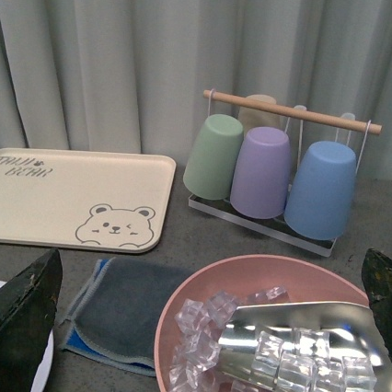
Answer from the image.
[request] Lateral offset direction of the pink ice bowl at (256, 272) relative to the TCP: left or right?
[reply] Right
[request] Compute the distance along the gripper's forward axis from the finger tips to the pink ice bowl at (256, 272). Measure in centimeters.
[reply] Around 18.9 cm
